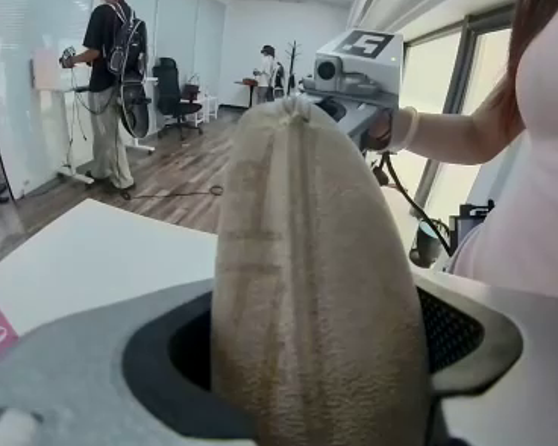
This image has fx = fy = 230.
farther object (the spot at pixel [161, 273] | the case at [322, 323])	spot at pixel [161, 273]
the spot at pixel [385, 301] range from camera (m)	0.07
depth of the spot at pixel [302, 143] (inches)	3
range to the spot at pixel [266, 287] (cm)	8
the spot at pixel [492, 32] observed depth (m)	0.78
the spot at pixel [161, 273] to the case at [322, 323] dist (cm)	40
